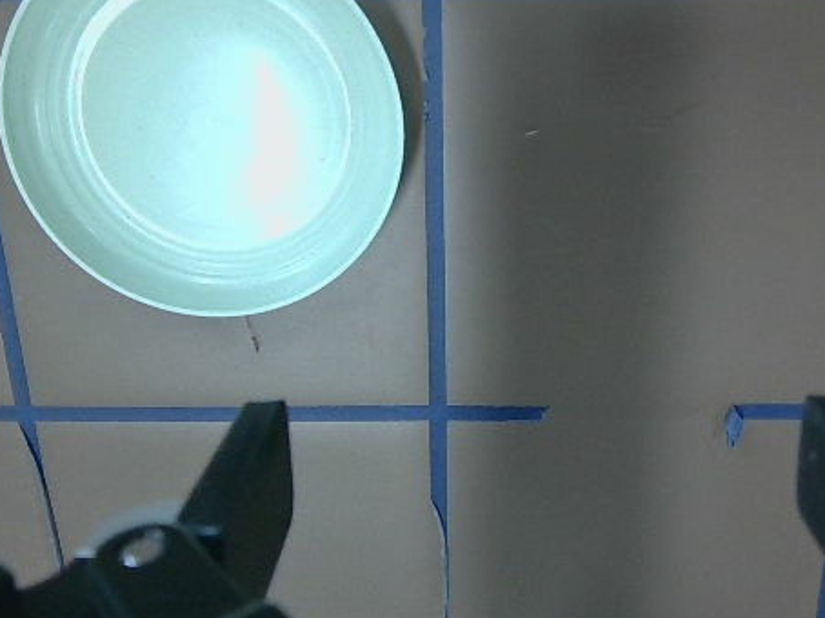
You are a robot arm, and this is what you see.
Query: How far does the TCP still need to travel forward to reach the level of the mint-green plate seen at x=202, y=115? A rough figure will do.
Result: roughly 0.28 m
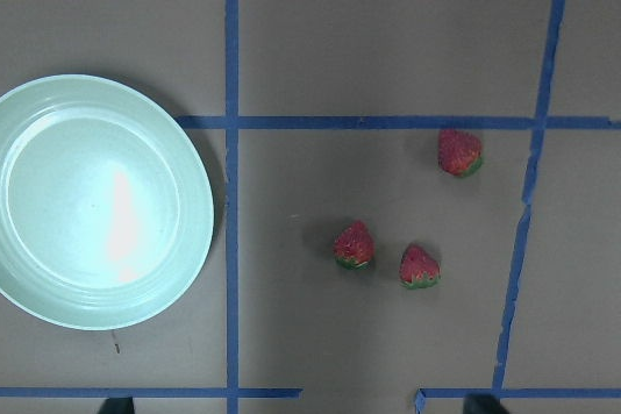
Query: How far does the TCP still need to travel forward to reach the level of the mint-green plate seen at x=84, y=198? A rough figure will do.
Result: roughly 0.28 m
